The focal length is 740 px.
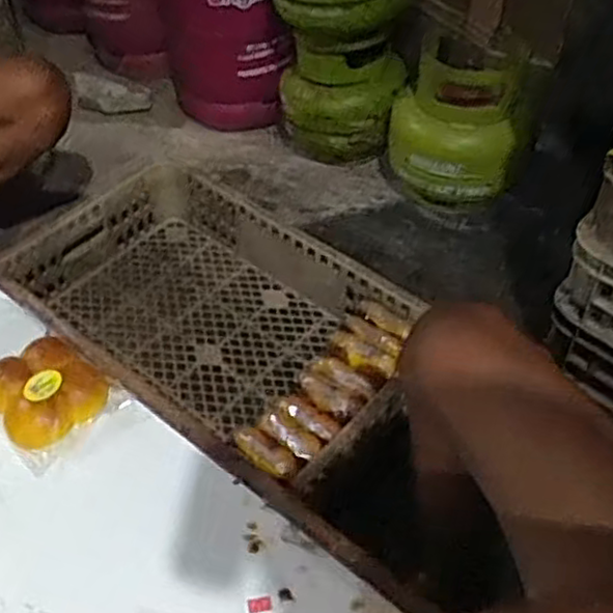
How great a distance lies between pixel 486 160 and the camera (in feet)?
4.207

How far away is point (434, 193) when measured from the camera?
1.338 metres

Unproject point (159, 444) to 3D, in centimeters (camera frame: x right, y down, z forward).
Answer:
(-14.9, 13.9, 74.3)

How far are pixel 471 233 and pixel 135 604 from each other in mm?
918

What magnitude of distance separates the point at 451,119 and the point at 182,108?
629 mm

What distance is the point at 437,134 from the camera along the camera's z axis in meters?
1.264

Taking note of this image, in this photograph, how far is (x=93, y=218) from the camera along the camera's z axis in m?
1.216

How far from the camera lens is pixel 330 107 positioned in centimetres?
138.7

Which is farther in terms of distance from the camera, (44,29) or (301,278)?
(44,29)

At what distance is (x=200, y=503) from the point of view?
714mm

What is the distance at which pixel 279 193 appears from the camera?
1.423 m

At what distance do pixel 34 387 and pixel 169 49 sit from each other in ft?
3.063

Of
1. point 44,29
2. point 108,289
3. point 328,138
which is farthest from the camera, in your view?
point 44,29

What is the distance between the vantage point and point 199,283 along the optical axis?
125.6 cm

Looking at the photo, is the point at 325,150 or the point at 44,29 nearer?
the point at 325,150

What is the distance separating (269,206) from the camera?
1.406m

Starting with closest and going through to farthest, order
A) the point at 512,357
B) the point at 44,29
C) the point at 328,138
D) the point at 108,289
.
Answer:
the point at 512,357 → the point at 108,289 → the point at 328,138 → the point at 44,29

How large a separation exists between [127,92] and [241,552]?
1.170 m

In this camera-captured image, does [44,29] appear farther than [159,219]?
Yes

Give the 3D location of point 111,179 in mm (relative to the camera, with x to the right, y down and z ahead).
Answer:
(-398, -258, 1488)

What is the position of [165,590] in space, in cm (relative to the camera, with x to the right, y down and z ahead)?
(-12.6, 25.4, 66.0)

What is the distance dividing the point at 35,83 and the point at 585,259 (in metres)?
0.813

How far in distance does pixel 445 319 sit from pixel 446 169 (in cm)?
73.5
